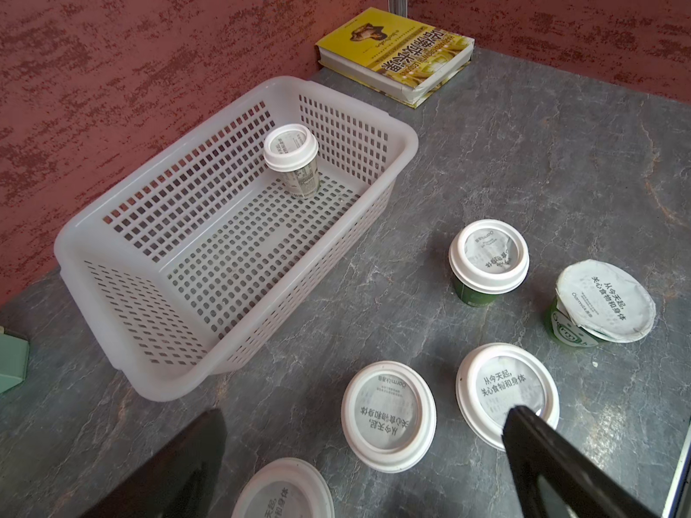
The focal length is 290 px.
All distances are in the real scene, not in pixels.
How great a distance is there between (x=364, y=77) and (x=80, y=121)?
44.7cm

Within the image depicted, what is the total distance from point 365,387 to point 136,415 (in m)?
0.269

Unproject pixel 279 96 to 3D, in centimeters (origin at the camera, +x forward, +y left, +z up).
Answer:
(43.5, 9.5, 22.4)

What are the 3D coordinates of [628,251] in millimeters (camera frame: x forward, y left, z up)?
(317, -332, 9)

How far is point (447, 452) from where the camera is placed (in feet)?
0.855

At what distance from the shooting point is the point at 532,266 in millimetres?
330

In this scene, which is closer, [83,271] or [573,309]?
[573,309]

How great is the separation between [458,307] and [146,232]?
15.69 inches

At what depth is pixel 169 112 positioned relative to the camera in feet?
1.618

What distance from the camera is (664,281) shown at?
0.293m

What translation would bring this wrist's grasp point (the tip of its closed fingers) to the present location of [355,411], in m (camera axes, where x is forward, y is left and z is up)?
(0.131, -0.001, -0.061)

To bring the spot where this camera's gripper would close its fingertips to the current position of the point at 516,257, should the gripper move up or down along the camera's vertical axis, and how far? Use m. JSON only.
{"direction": "up", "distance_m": 0.052}

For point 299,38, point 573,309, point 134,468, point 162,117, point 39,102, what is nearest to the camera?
point 573,309

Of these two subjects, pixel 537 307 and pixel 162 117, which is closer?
pixel 537 307

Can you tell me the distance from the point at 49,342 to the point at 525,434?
539mm

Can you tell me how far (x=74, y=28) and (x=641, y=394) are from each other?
28.60 inches

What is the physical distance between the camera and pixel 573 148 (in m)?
0.405

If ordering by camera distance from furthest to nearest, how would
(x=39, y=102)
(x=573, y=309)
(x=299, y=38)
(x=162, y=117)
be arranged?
(x=299, y=38)
(x=162, y=117)
(x=39, y=102)
(x=573, y=309)

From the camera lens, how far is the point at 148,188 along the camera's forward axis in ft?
1.258

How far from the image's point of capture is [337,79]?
60.0 centimetres

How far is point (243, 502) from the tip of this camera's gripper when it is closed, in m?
0.172

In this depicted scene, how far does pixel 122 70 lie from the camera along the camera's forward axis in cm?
42.7

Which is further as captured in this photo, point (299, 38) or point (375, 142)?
point (299, 38)

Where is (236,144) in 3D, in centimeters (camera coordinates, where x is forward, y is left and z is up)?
(42.8, 15.4, 15.4)

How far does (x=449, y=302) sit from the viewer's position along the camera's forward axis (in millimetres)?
328

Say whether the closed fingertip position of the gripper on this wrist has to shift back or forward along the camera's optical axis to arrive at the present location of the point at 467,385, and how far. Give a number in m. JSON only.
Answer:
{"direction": "forward", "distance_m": 0.117}

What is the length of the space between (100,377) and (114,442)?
0.256ft
